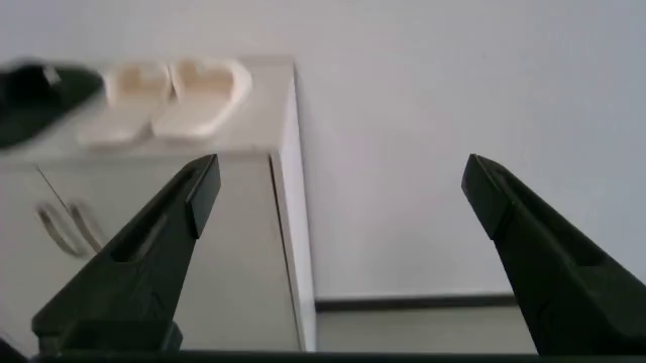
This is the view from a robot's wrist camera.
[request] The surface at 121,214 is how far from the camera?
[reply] 44.0 centimetres
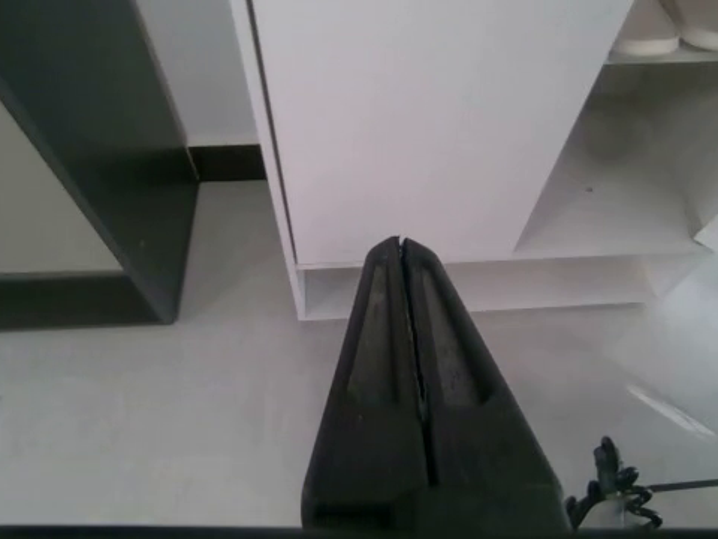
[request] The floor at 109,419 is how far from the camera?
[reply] 56.2 centimetres
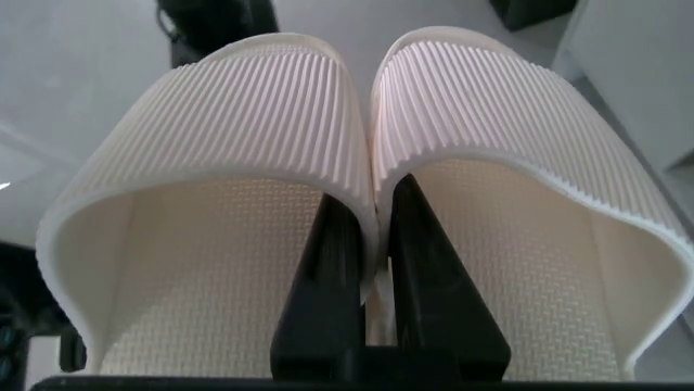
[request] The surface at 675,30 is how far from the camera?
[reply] 40.0 centimetres
